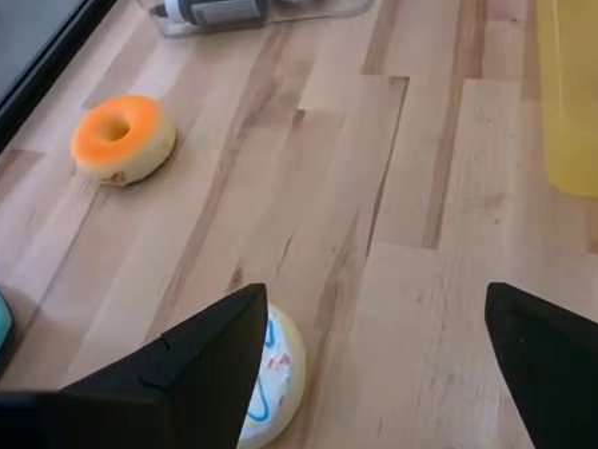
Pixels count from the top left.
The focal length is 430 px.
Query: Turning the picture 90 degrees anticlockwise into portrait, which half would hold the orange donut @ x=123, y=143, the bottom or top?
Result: bottom
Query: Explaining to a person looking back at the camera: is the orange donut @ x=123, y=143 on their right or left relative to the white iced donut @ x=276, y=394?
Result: right
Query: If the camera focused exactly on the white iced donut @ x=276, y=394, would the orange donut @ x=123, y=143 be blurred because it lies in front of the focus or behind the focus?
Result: behind the focus
